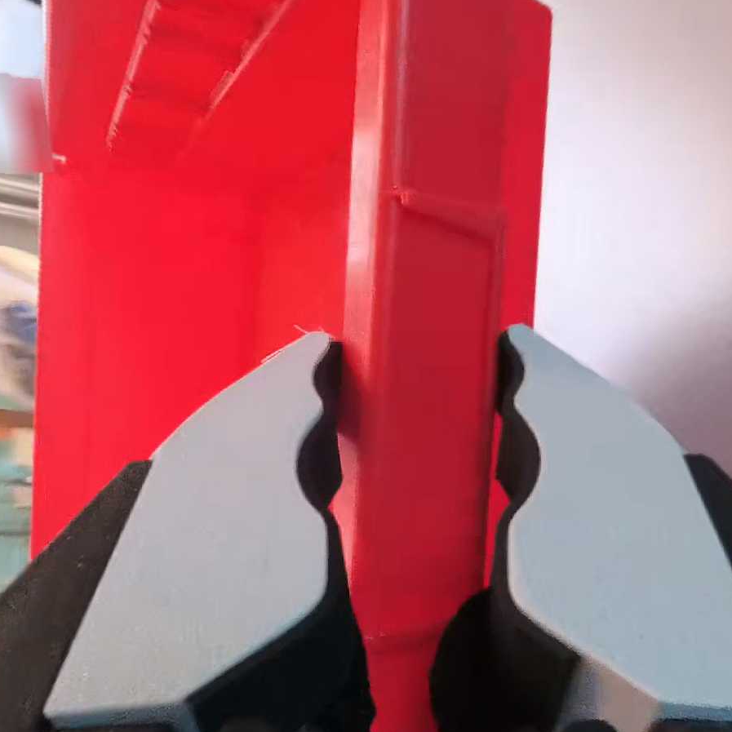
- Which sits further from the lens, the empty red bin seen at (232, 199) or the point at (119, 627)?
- the empty red bin seen at (232, 199)
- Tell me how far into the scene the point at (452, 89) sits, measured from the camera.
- 11.8 centimetres
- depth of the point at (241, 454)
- 9.5 centimetres
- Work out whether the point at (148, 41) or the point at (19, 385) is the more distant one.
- the point at (19, 385)
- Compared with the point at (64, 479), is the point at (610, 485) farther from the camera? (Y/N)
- N
